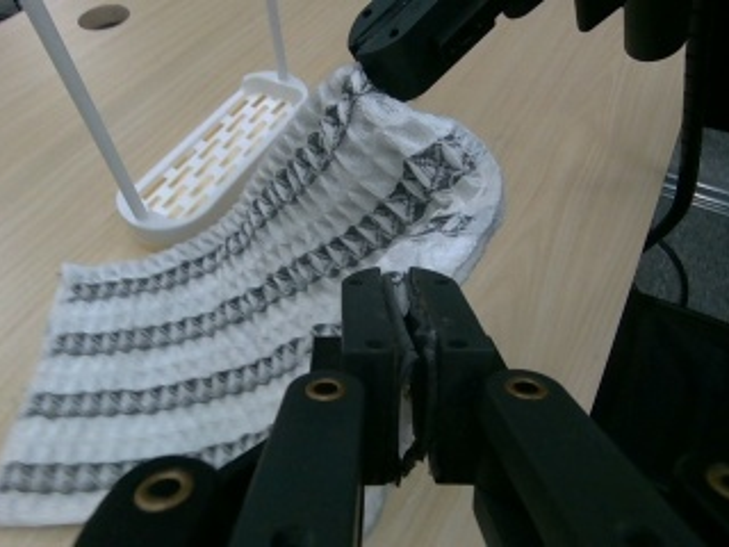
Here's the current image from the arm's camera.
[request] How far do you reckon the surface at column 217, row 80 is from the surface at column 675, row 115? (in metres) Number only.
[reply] 0.365
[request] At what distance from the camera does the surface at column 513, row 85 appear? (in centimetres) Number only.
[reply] 40.3
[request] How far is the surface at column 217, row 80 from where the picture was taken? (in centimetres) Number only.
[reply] 40.8
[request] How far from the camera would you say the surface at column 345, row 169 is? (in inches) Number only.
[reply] 6.3
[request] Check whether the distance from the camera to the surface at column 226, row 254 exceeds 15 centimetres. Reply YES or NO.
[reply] YES
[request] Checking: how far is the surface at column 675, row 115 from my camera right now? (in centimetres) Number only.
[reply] 38.1
